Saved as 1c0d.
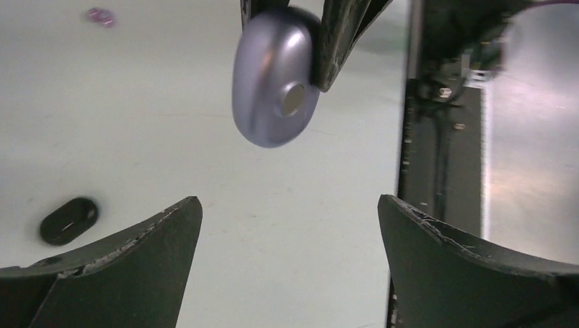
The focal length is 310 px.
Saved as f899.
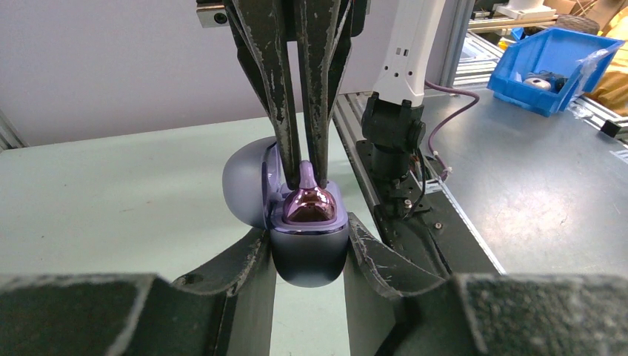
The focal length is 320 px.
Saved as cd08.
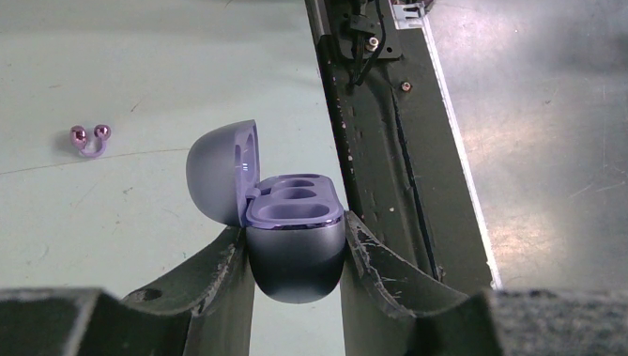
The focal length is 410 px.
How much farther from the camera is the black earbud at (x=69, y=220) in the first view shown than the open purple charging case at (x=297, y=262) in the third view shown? 24.4 cm
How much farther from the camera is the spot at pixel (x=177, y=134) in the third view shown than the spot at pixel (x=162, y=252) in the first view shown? 23.4 cm
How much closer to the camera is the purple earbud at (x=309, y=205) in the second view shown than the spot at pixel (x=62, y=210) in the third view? 19.6 cm
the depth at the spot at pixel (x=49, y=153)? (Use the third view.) 30.9 cm
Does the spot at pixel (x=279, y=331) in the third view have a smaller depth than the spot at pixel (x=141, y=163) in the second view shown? yep
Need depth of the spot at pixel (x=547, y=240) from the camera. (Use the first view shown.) 43.0 cm
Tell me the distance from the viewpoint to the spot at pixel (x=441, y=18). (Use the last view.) 45.4 cm
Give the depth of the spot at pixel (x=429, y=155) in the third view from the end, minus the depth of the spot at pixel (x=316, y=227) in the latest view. 33.4 cm
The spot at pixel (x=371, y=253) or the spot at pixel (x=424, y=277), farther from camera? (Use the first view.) the spot at pixel (x=371, y=253)
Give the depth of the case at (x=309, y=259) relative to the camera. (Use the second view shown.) 10.3 cm
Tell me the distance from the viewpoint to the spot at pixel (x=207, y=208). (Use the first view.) 39.1 cm
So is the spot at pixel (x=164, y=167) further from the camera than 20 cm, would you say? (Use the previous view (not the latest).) yep
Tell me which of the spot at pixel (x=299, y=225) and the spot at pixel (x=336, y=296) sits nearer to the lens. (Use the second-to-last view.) the spot at pixel (x=299, y=225)
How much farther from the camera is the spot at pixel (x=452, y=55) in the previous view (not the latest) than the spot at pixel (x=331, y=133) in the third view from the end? 33.6 cm
